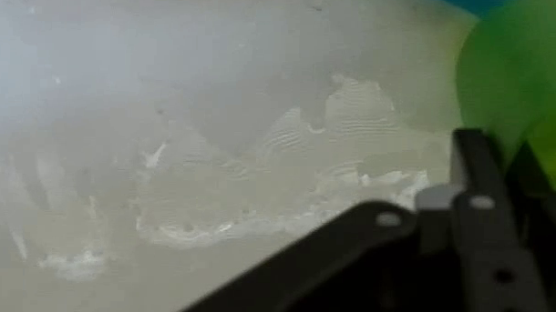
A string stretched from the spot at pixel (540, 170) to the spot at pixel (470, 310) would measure 2.4 in.
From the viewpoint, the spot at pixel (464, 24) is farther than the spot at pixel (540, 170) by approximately 3.3 in.
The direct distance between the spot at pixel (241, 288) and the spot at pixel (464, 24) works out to 6.0 in.
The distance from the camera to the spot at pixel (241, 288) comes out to 4.1 in.
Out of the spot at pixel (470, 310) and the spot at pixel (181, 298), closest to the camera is the spot at pixel (470, 310).
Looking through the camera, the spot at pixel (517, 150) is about 5.7 in away.
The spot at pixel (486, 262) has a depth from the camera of 3.9 in.
